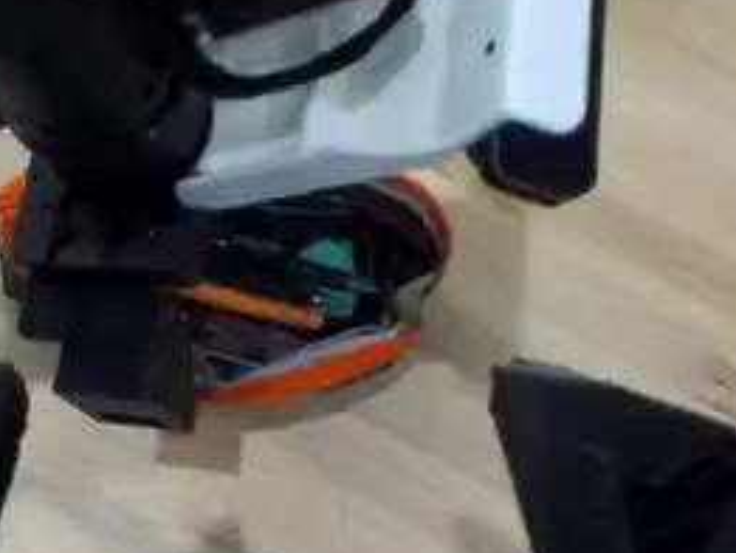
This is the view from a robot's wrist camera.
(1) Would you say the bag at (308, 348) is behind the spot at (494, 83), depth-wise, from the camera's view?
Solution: Yep.
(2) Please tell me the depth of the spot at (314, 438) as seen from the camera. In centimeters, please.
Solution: 51.7
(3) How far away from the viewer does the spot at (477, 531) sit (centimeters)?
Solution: 51.6
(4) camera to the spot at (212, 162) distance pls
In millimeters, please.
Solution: 318
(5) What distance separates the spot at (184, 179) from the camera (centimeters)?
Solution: 32.2
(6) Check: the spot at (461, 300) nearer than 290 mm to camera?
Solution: Nope.
